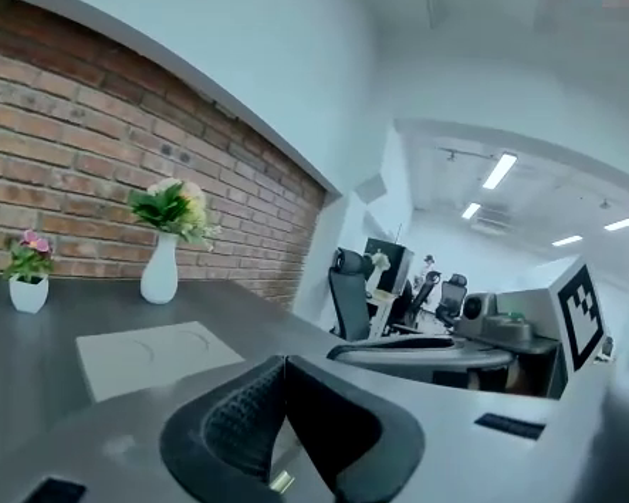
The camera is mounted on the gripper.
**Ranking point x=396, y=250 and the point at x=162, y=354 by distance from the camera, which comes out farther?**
point x=396, y=250

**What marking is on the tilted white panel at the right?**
It has a black and white square marker with a blocky pattern.

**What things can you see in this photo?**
There are flowers in a vase, a small potted plant, a flat pale panel, office chairs, dark gripper fingers and ceiling lights.

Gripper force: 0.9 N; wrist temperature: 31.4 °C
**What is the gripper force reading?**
0.9 N

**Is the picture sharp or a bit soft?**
It is a bit soft, with fine details looking smeared.

